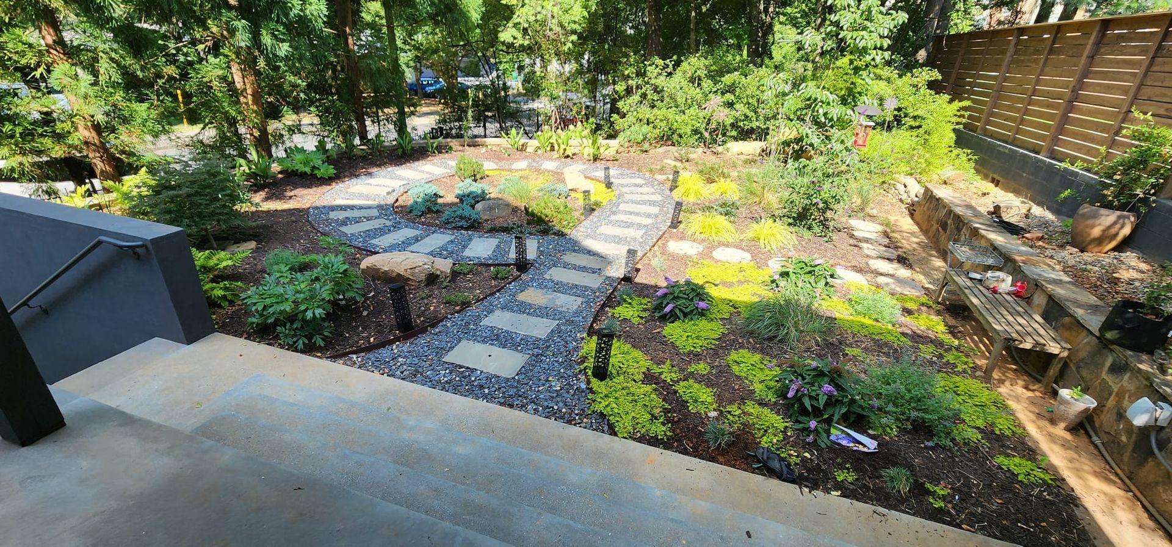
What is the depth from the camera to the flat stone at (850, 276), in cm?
481.2
